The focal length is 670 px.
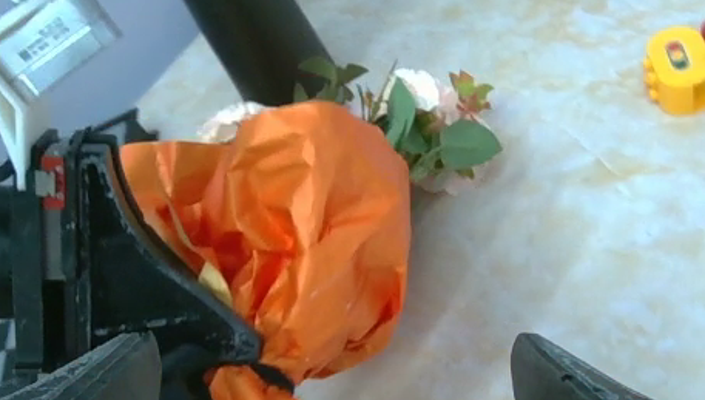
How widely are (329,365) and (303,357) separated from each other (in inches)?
1.19

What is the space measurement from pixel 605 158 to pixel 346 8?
374 mm

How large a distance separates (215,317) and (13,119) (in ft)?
0.367

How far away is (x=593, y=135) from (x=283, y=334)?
12.79 inches

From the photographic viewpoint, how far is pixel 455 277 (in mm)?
488

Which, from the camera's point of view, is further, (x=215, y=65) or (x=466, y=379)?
(x=215, y=65)

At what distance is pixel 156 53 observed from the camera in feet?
2.900

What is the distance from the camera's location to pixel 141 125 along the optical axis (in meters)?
0.729

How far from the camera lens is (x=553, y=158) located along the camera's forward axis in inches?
20.51

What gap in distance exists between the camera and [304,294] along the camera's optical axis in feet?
0.976

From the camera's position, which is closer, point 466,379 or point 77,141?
point 77,141

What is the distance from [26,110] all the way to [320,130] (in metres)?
0.117

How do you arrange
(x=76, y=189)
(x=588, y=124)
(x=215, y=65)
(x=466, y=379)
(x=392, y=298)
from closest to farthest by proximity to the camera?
(x=76, y=189), (x=392, y=298), (x=466, y=379), (x=588, y=124), (x=215, y=65)

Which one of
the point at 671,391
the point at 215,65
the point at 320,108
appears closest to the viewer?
the point at 320,108

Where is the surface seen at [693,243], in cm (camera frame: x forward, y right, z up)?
(43.3, 22.2, -2.8)

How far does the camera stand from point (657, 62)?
19.56 inches

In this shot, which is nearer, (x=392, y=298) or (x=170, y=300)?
(x=170, y=300)

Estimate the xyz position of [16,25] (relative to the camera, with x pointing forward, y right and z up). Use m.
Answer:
(0.233, -0.116, 0.060)

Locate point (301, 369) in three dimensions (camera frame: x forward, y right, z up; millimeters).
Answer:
(315, -24, -81)

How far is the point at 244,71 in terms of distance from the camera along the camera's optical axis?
0.617 m

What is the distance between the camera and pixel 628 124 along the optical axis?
0.513 metres

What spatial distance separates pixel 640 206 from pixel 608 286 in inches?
2.65

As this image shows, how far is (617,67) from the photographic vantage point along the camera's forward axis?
21.78 inches
